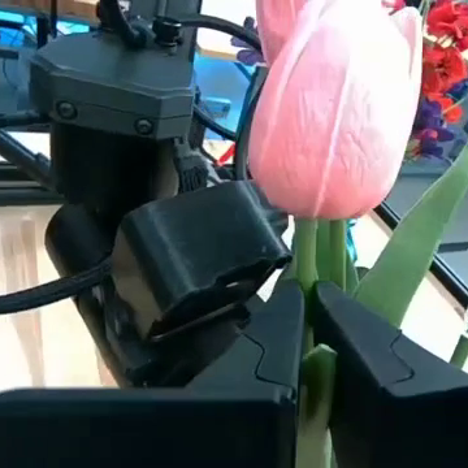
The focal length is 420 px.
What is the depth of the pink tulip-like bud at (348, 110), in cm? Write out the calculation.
Actual span ≈ 3.5 cm
Edge pixels: (263, 89), (411, 126)
Span in the image = sqrt((411 - 263)^2 + (126 - 89)^2) = 153 px
Distance = focal length * actual span / span in the image = 420 * 3.5 / 153 = 9.6 cm
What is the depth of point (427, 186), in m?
2.95
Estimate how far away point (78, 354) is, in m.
0.40
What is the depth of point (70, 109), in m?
0.15
